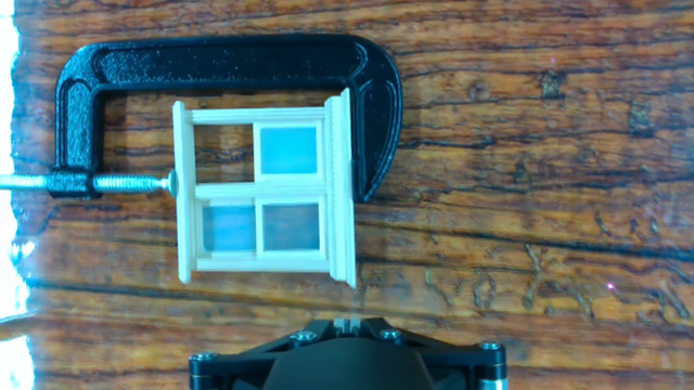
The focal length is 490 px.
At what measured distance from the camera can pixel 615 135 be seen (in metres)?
0.408

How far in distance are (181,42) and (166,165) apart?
106mm

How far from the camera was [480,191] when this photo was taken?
1.362 ft

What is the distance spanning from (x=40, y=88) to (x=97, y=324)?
0.217m

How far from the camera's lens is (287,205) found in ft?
1.378

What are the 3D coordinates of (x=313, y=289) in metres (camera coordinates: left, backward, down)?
(0.032, -0.424, 0.076)

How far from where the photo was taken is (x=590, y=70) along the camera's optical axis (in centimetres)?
41.0

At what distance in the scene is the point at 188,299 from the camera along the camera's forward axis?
1.412 ft

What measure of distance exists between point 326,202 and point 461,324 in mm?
154

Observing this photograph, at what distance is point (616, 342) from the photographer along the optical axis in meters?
0.408

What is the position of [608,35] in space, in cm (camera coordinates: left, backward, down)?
(-21.4, -40.9, -13.9)

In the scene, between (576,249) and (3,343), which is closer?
(576,249)

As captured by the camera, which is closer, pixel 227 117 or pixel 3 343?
pixel 227 117

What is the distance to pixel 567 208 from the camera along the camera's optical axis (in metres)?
0.411

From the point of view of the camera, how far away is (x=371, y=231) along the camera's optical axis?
421mm

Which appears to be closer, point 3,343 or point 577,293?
point 577,293

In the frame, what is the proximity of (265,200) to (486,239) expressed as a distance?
0.626 feet

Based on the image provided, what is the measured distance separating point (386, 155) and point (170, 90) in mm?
198

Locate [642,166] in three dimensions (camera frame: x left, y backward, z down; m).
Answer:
(-0.241, -0.407, -0.029)

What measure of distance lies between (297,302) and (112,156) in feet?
0.685

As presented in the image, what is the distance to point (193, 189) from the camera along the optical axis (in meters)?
0.422
